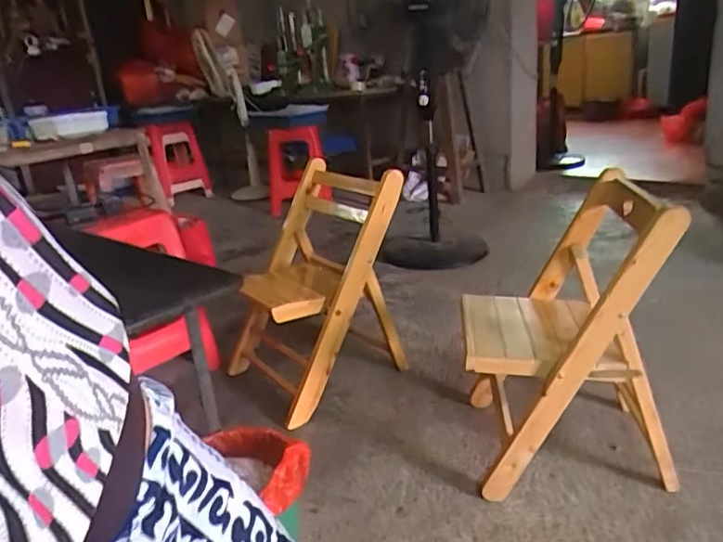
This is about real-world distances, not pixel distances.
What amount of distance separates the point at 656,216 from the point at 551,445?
55.0 centimetres

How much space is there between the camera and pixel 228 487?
31.4 centimetres

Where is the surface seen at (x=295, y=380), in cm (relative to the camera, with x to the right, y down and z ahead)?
(-17.5, 29.2, 155.2)

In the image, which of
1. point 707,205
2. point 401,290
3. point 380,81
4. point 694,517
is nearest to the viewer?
point 694,517

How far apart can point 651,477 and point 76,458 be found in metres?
1.162

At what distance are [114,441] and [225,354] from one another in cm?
188.5

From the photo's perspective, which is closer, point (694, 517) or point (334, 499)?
point (694, 517)

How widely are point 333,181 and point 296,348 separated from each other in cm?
45.5

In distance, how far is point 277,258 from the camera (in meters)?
1.660

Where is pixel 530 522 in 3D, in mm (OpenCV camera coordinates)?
(306, 456, 1056)

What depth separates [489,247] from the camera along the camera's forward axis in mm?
2341

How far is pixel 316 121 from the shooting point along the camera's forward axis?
2.702 meters

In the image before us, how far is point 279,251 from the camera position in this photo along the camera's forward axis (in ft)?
5.411

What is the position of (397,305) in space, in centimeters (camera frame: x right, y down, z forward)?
(12.1, 11.6, 194.8)

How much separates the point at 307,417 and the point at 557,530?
60.5 centimetres

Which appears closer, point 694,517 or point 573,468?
point 694,517

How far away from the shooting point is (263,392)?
1.605m

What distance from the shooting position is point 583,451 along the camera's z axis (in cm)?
118.8

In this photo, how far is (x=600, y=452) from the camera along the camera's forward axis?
1.185m

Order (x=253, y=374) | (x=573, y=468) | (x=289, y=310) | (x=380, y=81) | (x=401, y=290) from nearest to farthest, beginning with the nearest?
(x=573, y=468) < (x=289, y=310) < (x=253, y=374) < (x=401, y=290) < (x=380, y=81)

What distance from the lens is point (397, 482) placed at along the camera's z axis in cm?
118.8

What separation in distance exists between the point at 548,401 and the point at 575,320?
0.717ft

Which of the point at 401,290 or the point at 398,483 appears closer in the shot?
the point at 398,483
